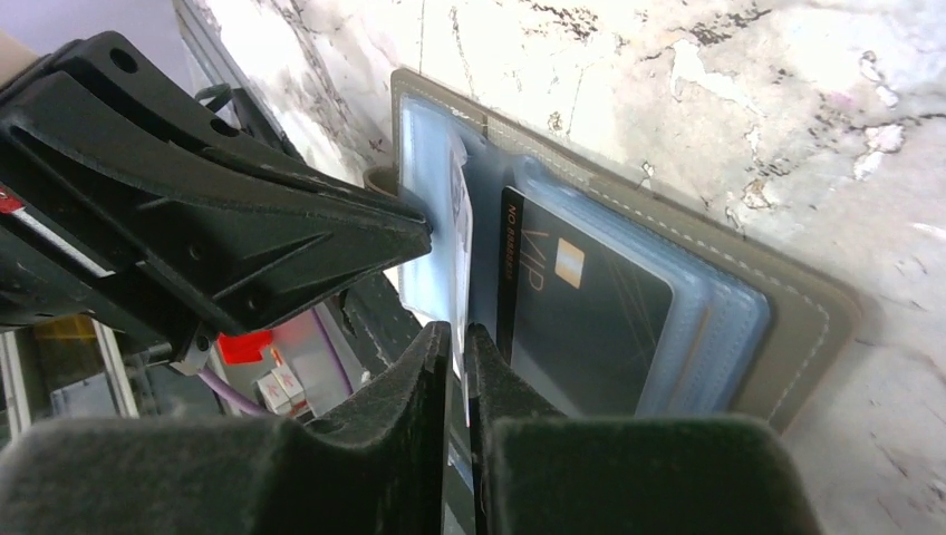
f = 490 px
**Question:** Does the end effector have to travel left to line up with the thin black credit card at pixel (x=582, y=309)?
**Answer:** no

